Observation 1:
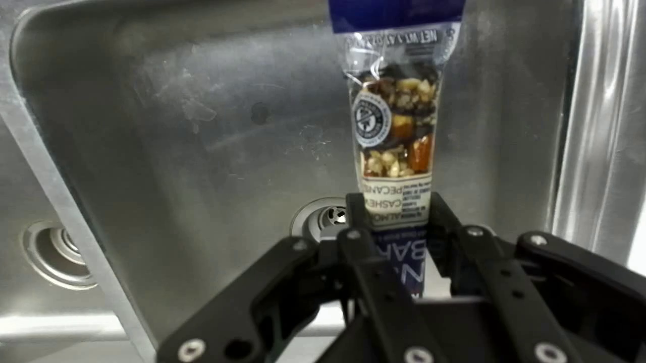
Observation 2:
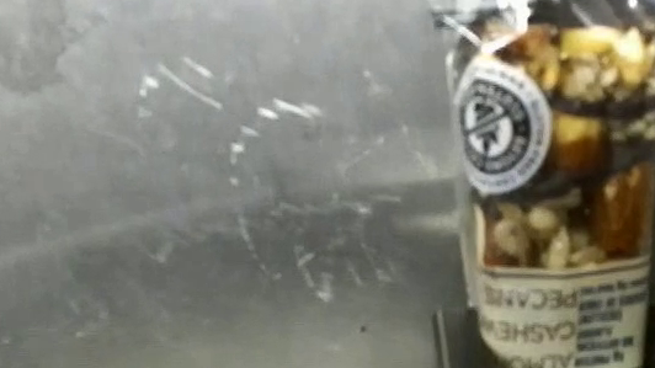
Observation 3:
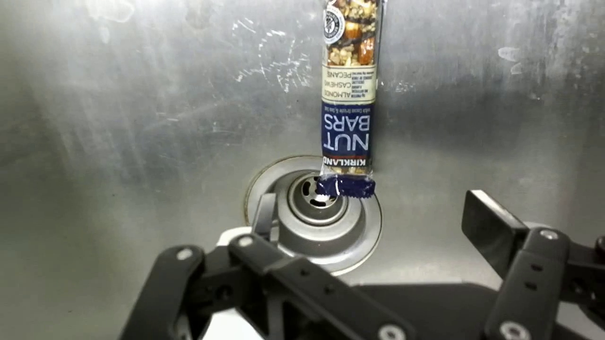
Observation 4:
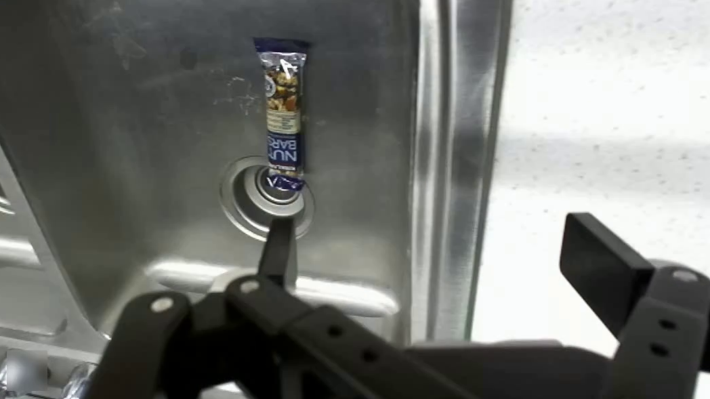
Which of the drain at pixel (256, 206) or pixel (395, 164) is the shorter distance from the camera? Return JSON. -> {"value": "pixel (395, 164)"}
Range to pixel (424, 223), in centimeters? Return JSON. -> {"value_cm": 36.5}
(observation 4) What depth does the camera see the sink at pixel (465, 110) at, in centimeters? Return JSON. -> {"value_cm": 30.7}
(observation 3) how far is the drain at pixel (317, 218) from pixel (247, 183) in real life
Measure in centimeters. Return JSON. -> {"value_cm": 7.5}
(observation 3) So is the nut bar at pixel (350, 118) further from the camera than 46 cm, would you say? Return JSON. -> {"value": false}
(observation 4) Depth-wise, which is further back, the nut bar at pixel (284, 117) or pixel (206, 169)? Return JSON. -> {"value": "pixel (206, 169)"}
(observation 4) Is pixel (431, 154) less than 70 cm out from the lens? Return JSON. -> {"value": true}
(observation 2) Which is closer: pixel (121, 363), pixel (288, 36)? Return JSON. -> {"value": "pixel (288, 36)"}
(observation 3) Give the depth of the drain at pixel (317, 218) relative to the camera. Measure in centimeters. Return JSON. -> {"value_cm": 31.5}
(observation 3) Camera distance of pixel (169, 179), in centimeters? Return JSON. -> {"value_cm": 28.6}
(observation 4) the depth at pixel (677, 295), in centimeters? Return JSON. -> {"value_cm": 10.8}
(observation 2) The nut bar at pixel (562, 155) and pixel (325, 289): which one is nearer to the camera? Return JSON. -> {"value": "nut bar at pixel (562, 155)"}
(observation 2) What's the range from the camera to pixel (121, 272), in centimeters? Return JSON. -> {"value_cm": 18.9}
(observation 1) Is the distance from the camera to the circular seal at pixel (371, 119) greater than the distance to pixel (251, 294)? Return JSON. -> {"value": true}
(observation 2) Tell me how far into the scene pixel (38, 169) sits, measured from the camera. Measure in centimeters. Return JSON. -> {"value_cm": 18.6}
